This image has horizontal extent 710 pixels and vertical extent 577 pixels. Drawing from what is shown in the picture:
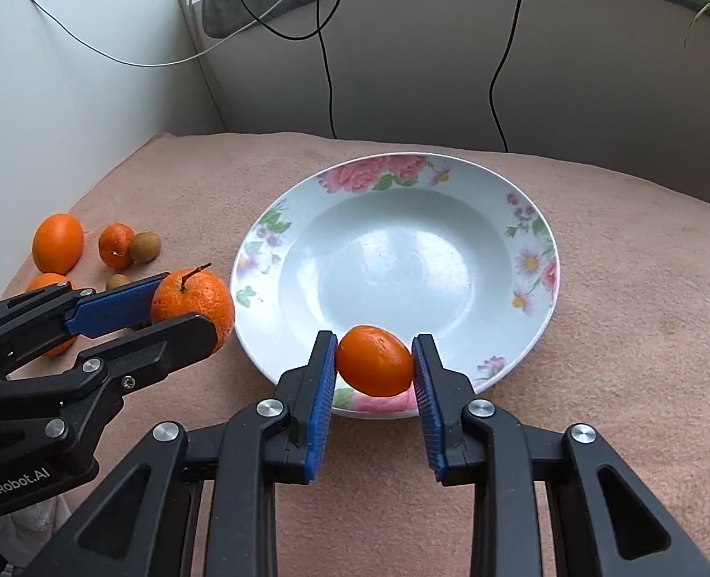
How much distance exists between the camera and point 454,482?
0.227 feet

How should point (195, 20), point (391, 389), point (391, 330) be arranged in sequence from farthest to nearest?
point (195, 20) > point (391, 330) > point (391, 389)

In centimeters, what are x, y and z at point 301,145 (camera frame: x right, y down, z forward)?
(-5.5, -14.2, 32.2)

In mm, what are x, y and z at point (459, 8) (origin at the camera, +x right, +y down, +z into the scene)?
(112, -300, 268)

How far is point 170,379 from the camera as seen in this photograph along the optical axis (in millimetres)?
186

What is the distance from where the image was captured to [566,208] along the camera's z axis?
210 millimetres

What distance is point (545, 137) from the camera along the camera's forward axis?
34.4 cm

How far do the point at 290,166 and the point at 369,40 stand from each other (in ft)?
0.670

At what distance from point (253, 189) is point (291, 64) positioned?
251 mm

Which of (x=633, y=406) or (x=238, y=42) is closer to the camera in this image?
(x=633, y=406)

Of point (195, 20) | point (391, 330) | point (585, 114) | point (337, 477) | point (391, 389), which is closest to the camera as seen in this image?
point (391, 389)

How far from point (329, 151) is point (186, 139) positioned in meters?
0.253

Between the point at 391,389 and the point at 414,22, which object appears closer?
the point at 391,389

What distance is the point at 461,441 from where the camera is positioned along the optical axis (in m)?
0.074

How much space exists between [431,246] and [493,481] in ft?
0.543

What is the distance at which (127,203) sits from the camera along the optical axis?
33.9 centimetres

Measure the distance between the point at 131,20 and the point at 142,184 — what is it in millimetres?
283

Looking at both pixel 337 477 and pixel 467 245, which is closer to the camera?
pixel 337 477

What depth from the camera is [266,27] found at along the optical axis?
0.366 metres

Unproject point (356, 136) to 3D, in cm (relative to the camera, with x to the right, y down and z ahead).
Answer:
(0.1, -21.9, 46.2)

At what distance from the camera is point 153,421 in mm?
170

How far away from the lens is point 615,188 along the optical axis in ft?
0.697

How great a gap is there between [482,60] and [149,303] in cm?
39.2
